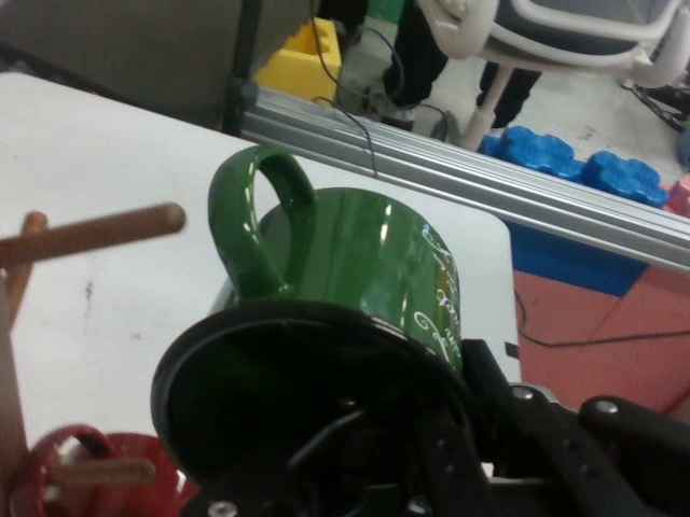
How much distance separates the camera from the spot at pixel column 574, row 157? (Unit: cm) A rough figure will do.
That's 113 cm.
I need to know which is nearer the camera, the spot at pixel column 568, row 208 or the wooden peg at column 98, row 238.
That's the wooden peg at column 98, row 238.
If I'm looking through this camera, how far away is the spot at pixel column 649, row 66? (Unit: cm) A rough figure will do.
Looks like 133 cm.
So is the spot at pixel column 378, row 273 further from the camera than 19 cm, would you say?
no
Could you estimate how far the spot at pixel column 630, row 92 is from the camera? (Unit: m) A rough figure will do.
3.04 m.
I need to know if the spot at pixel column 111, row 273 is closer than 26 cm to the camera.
no
